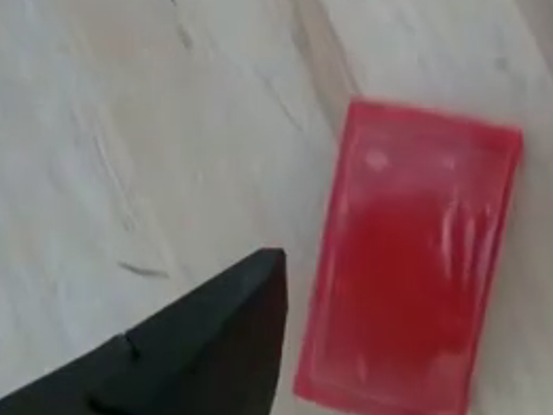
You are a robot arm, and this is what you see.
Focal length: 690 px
further back: point <304, 403> or point <494, 204>: point <304, 403>
further back: point <11, 244> or point <293, 286>: point <11, 244>
further back: point <22, 358> or point <469, 358>: point <22, 358>
dist point <22, 358> to point <469, 358> (centimeters): 11.3
